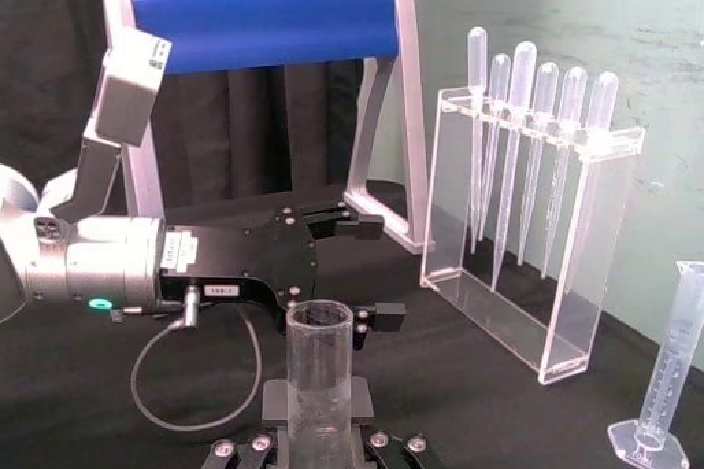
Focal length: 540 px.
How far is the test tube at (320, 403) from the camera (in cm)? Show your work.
Physical span ~ 1.7 cm
Opposite edges: (288, 403), (349, 403)
Span in the image = 349 - 288 = 61 px
Depth = focal length * physical span / span in the image = 540 * 1.7 / 61 = 15.0 cm
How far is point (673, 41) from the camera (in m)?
0.67
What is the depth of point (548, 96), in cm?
38.4
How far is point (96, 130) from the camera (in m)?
0.26
